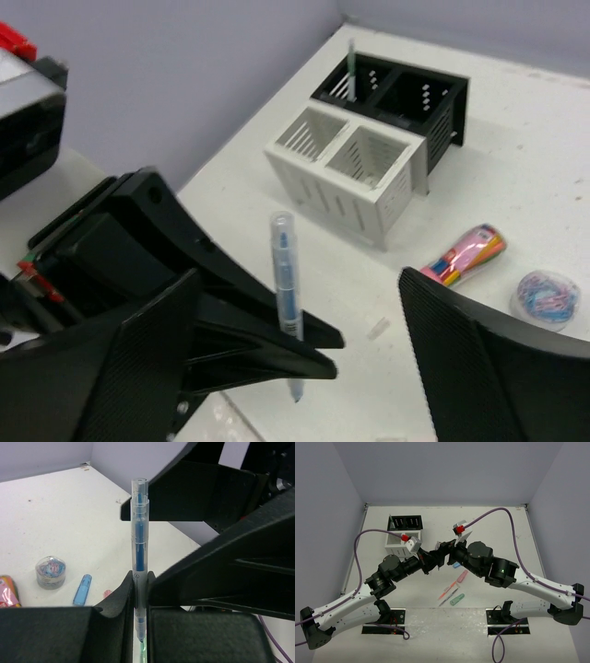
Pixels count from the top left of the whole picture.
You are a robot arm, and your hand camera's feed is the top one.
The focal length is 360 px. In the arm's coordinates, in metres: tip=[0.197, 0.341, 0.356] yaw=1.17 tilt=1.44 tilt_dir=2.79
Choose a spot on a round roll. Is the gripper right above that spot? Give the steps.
Round roll: at (545, 299)
Where the gripper would land: (298, 270)
Offset right in the image ≈ 0.173 m
Offset up in the image ≈ 0.074 m, after correcting for the viewing angle (in raw pixels, the point is below the landing spot)
Image right, in the arm's axes = (cos(yaw), sin(yaw)) = (cos(1.17), sin(1.17)) = (0.390, 0.921)
Image up, in the arm's axes = (-sin(yaw), cos(yaw)) = (-0.921, 0.390)
Move = offset right * image right + offset up * image up = 0.173 * (0.390, 0.921) + 0.074 * (-0.921, 0.390) = (-0.001, 0.188) m
New position = tip + move = (0.197, 0.341) + (-0.001, 0.188) = (0.196, 0.529) m
Length of the move = sqrt((-0.001)^2 + 0.188^2) = 0.188 m
Lined up (within 0.02 m)? 0.188 >= 0.02, so no
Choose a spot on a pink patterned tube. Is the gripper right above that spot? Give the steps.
Pink patterned tube: at (463, 253)
Where the gripper would land: (298, 270)
Offset right in the image ≈ 0.105 m
Offset up in the image ≈ 0.140 m
Image right, in the arm's axes = (cos(yaw), sin(yaw)) = (cos(1.17), sin(1.17)) = (0.390, 0.921)
Image up, in the arm's axes = (-sin(yaw), cos(yaw)) = (-0.921, 0.390)
Move = offset right * image right + offset up * image up = 0.105 * (0.390, 0.921) + 0.140 * (-0.921, 0.390) = (-0.088, 0.151) m
New position = tip + move = (0.197, 0.341) + (-0.088, 0.151) = (0.109, 0.492) m
Length of the move = sqrt((-0.088)^2 + 0.151^2) = 0.175 m
Lined up (within 0.02 m)? 0.175 >= 0.02, so no
